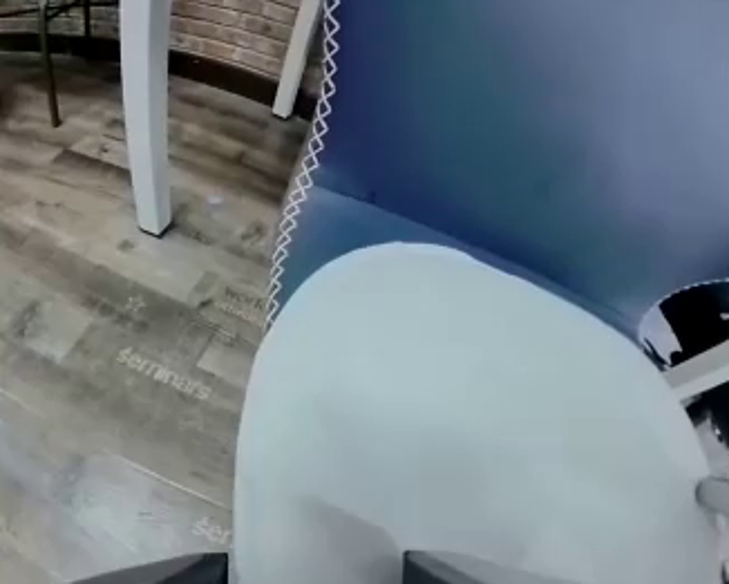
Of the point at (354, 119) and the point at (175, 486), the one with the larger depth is the point at (175, 486).
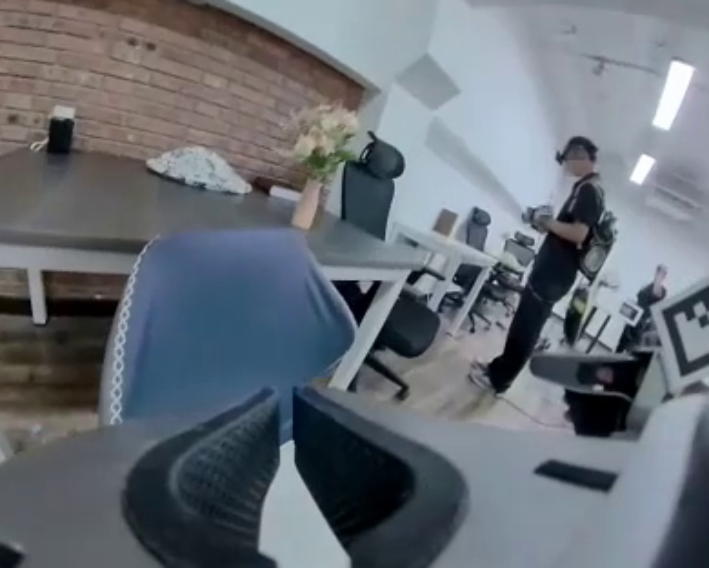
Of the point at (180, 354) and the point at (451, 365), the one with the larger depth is the point at (451, 365).
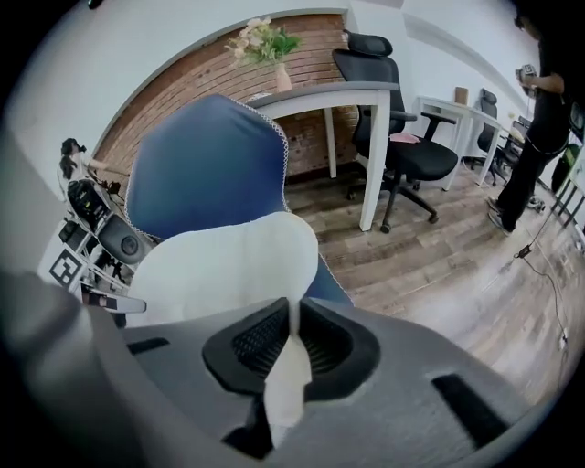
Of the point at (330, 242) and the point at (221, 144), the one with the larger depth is the point at (330, 242).
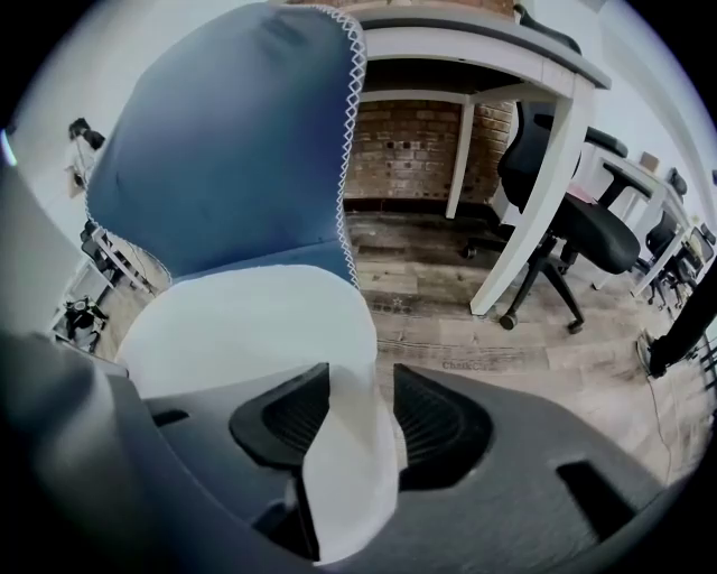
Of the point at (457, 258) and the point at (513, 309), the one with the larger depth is the point at (457, 258).
